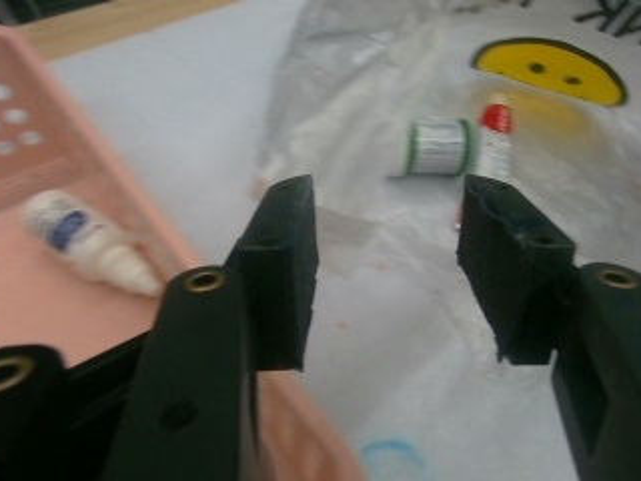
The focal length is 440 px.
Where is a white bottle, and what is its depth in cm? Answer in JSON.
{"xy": [87, 241], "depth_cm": 21.4}
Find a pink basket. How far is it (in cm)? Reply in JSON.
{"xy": [23, 145], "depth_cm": 25.8}
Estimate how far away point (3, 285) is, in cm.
22.7
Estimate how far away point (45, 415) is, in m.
0.056
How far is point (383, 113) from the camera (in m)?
0.332
